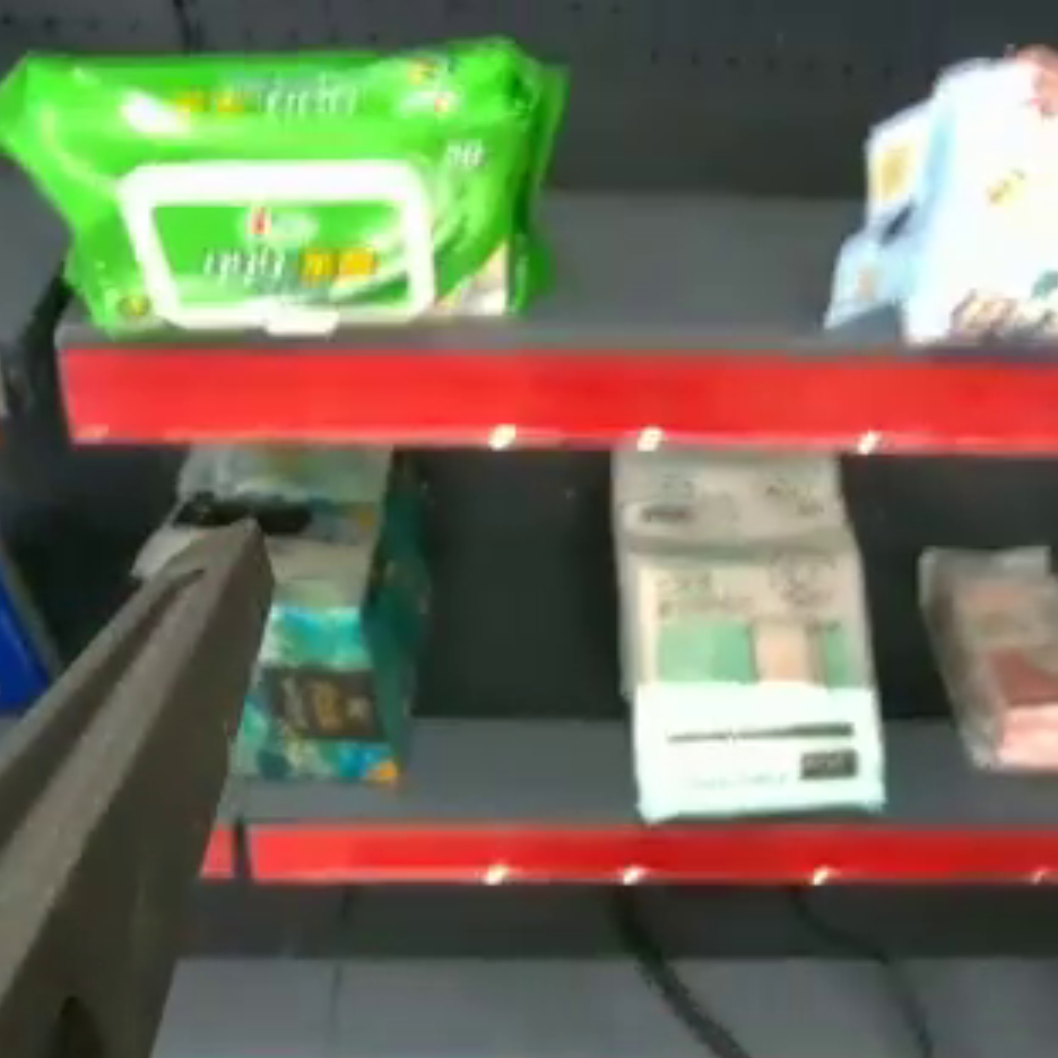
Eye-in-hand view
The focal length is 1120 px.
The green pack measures 106 millimeters across.
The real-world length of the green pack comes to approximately 185 millimeters.
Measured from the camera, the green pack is 425 millimeters away.
